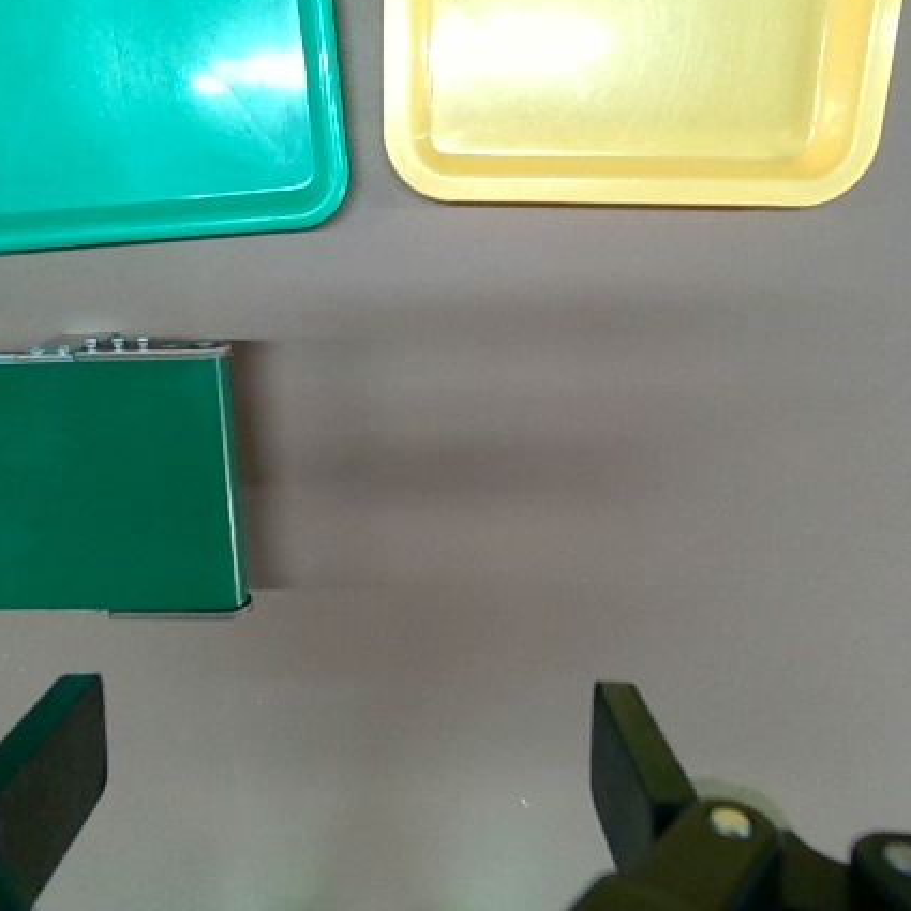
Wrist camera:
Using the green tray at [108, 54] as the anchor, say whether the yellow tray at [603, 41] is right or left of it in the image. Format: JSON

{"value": "right"}

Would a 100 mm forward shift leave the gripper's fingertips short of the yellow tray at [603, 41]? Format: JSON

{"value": true}

